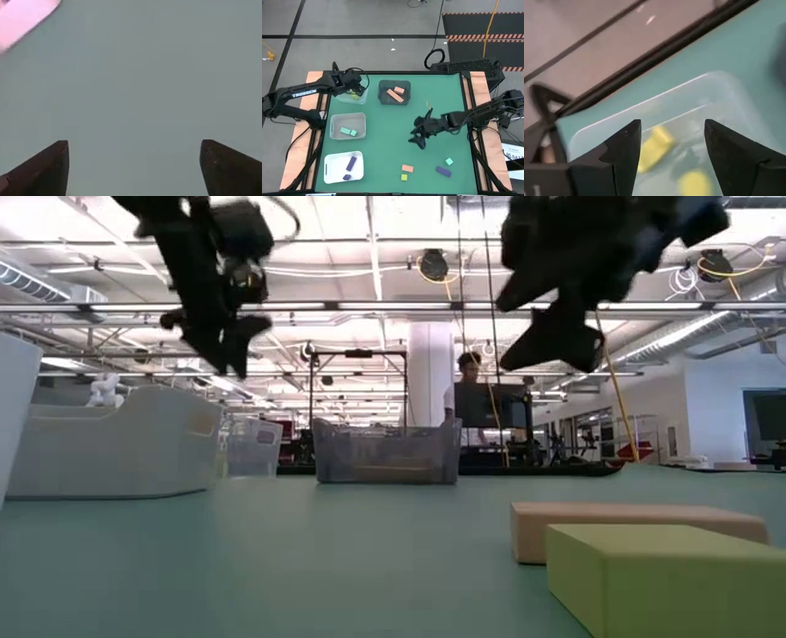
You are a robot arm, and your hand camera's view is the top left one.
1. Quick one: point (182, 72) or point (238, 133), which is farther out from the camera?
point (182, 72)
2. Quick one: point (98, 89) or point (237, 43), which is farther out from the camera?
point (98, 89)
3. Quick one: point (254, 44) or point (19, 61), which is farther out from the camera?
point (19, 61)
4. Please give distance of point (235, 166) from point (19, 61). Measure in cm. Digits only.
30.9
